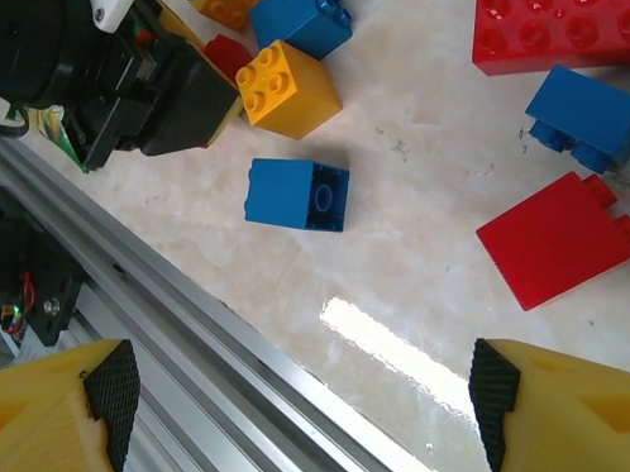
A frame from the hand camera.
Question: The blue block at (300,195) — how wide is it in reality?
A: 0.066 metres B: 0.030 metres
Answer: B

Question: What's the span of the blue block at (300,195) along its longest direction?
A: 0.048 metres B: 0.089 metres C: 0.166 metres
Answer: A

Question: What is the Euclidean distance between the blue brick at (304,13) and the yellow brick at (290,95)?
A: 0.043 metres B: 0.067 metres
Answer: A

